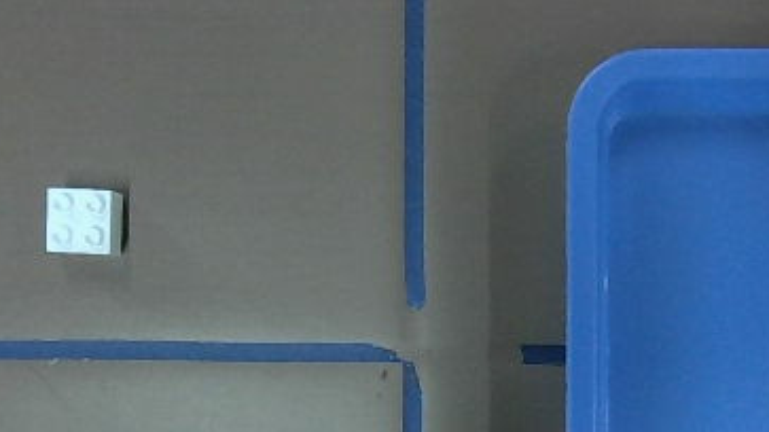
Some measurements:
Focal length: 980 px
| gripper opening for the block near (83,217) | 36 mm. |
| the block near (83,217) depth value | 495 mm. |
